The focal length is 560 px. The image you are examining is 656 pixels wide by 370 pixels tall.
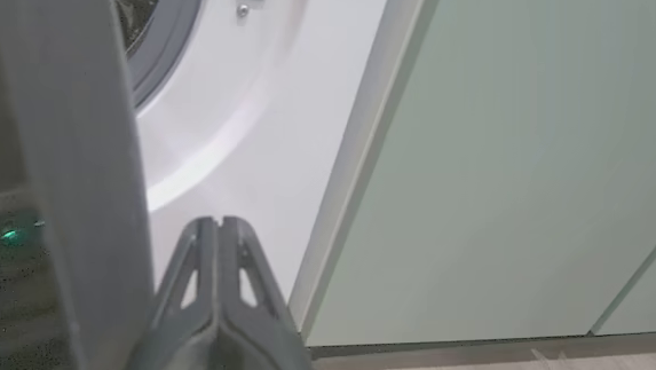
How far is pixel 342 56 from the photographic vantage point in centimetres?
43.0

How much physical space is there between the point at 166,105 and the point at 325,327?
13.32 inches

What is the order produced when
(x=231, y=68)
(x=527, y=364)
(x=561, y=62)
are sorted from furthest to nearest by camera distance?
(x=527, y=364) → (x=561, y=62) → (x=231, y=68)

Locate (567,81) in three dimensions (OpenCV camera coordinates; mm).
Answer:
(206, -91, 528)

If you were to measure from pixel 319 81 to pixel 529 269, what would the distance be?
1.283 feet

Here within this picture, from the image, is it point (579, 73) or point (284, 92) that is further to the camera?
point (579, 73)

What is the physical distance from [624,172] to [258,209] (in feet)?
1.292

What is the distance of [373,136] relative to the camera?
0.508m

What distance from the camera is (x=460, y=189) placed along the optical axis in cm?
57.4

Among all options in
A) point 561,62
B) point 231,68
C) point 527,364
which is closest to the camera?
point 231,68

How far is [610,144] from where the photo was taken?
0.602 m

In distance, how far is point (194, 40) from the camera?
0.405 metres

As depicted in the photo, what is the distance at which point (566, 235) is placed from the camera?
676mm

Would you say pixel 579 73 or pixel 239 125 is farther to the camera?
pixel 579 73

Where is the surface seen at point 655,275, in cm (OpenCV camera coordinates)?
(41.6, 11.5, 79.4)

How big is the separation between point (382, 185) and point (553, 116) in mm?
167

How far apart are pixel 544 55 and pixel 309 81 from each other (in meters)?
0.206

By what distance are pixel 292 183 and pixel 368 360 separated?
0.396m

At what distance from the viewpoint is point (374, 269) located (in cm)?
61.2

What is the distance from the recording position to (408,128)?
1.654 feet

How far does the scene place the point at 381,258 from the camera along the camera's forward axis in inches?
23.73

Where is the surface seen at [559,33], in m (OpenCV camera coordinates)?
(0.187, -0.125, 0.491)
